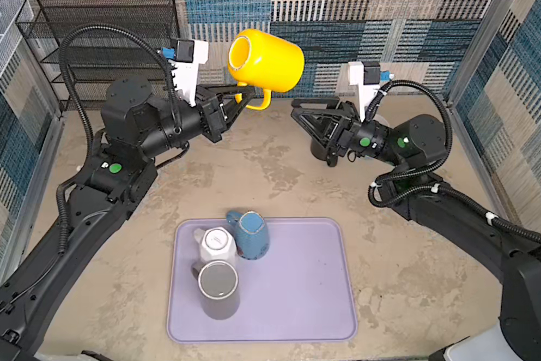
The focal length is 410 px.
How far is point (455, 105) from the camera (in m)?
1.264
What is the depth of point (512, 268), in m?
0.453
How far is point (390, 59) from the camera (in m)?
1.172
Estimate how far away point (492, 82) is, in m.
1.087
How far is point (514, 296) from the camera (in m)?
0.461
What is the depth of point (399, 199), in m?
0.634
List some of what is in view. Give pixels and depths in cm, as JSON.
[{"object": "white pink mug", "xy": [217, 242], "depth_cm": 83.2}, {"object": "teal dotted floral mug", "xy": [250, 229], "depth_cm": 85.3}, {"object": "grey mug", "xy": [217, 280], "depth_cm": 78.0}]
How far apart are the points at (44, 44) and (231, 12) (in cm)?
51.1
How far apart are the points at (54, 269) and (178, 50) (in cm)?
30.7
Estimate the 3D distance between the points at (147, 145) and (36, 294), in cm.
22.4
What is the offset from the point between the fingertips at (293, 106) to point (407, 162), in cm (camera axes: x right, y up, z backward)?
16.8, -8.9, 4.7
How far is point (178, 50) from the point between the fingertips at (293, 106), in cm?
21.9
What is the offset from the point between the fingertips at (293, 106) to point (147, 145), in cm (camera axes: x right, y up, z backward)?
-21.5, -6.2, 10.8
